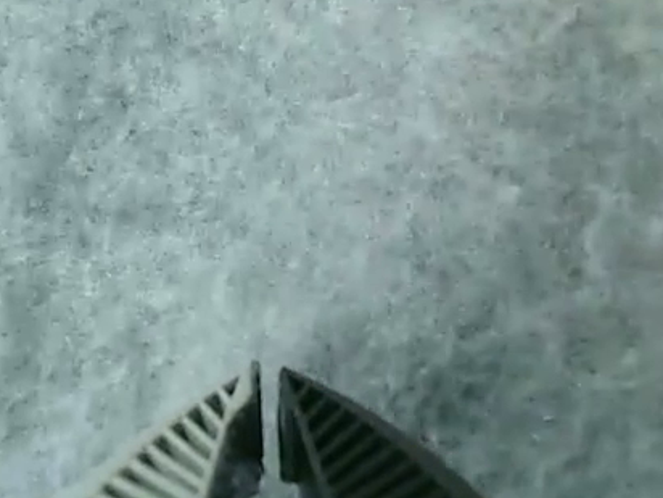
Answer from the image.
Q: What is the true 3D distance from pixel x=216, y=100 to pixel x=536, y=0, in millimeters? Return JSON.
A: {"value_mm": 79}
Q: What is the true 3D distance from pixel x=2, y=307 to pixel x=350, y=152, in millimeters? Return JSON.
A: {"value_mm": 84}
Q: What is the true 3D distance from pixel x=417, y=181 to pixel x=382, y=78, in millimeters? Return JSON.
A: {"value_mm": 27}
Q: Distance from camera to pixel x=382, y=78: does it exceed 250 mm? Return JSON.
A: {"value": false}
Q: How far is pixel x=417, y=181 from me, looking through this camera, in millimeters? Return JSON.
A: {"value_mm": 162}
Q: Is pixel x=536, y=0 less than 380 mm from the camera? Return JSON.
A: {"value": true}
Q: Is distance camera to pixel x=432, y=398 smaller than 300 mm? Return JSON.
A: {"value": true}
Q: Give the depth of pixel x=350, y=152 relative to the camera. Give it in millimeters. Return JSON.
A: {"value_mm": 165}
